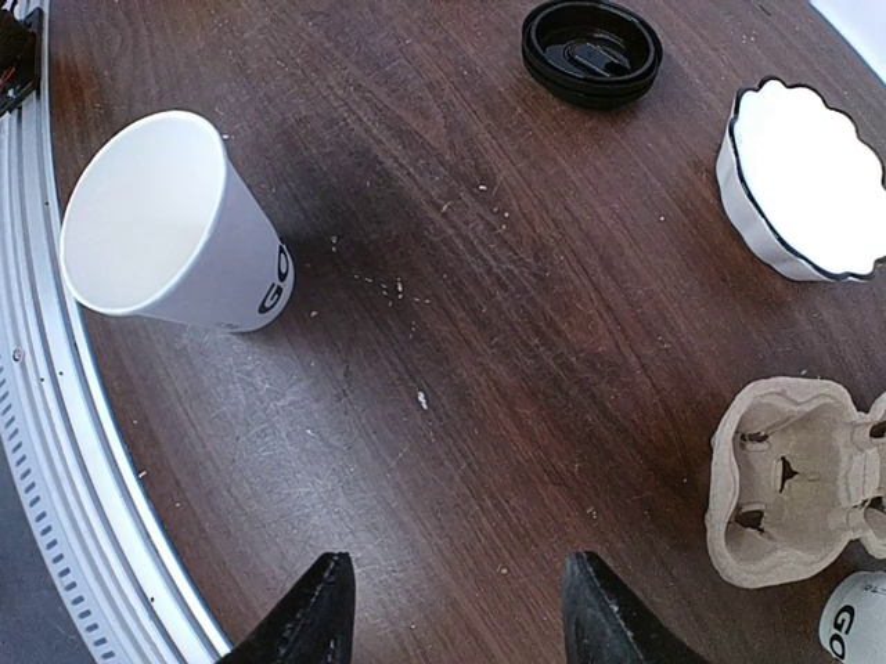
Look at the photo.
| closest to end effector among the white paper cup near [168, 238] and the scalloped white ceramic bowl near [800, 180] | The white paper cup. |
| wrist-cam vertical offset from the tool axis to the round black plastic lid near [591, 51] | Up by 5.8 in. |
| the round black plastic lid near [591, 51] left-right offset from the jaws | Right by 3.6 in. |
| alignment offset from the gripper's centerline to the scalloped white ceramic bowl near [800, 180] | Right by 9.3 in, up by 3.2 in. |
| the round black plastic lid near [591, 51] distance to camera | 10.3 in. |
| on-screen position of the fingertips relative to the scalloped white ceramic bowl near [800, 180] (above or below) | Below. |
